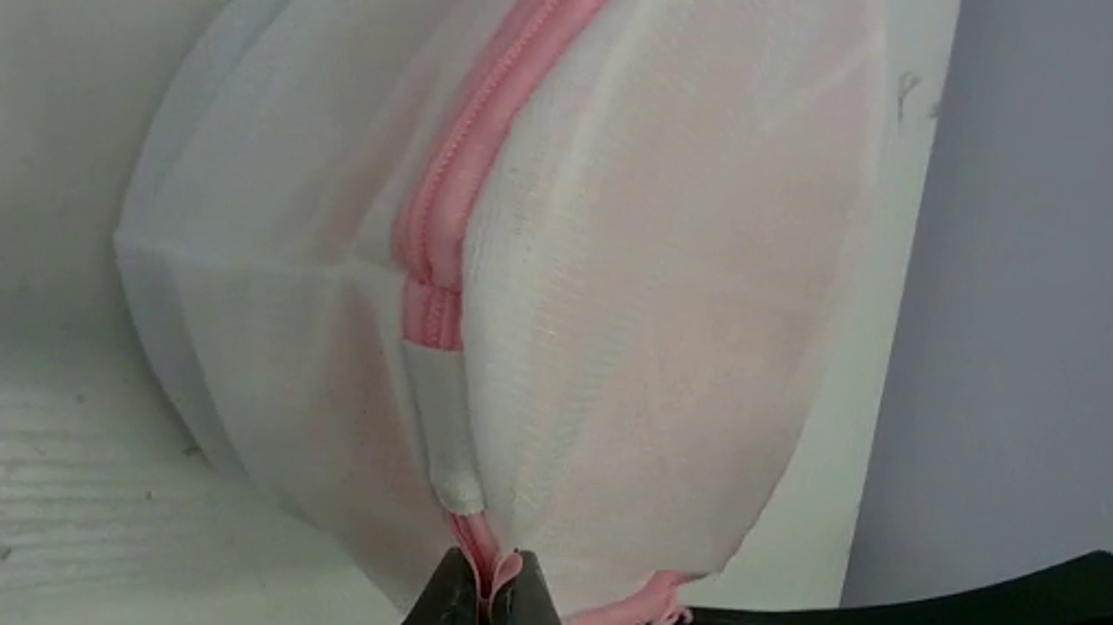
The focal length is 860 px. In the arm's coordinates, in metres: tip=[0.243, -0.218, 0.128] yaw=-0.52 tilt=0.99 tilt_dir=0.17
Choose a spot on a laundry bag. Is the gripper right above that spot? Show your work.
Laundry bag: at (497, 213)
Spot straight below the gripper: (297, 480)
Error right in the image ≈ -0.015 m (measured parallel to the ground, though from here the point appears right of the landing spot)
Error up in the image ≈ 0.059 m
Image right, in the arm's axes = (cos(yaw), sin(yaw)) = (cos(-0.52), sin(-0.52)) = (0.868, -0.497)
Image up, in the arm's axes = (-sin(yaw), cos(yaw)) = (0.497, 0.868)
Move = error right · image right + error up · image up = -0.015 · (0.868, -0.497) + 0.059 · (0.497, 0.868) = (0.016, 0.059) m
Target = tip + move = (0.243, -0.218) + (0.016, 0.059) = (0.259, -0.159) m
Distance to move = √(0.016² + 0.059²) = 0.061 m
Lined up (within 0.02 m)? 0.061 ≥ 0.02, so no
